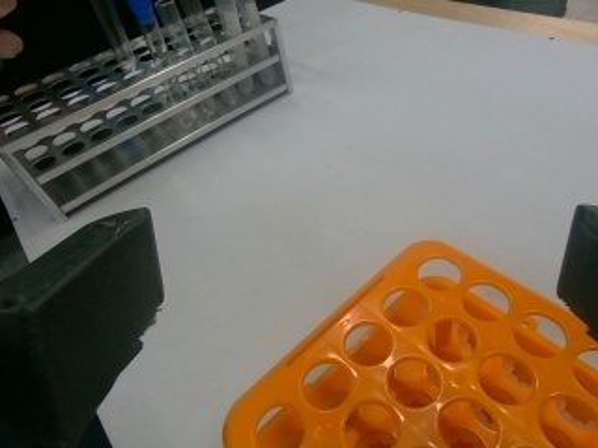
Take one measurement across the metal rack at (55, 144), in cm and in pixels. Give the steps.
Physical size ≈ 23.9 cm
Opposite edges: (12, 168), (276, 24)
Size in the image = √((276 - 12)² + (168 - 24)²) = 301 px
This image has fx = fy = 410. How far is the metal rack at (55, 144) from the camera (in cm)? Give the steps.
Depth = focal length × physical size / size in the image = 410 × 23.9 / 301 = 32.6 cm
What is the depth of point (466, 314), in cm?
15.8
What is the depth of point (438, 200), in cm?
27.6
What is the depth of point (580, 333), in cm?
14.7
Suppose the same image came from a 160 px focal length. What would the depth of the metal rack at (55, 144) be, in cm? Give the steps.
Depth = focal length × physical size / size in the image = 160 × 23.9 / 301 = 12.7 cm
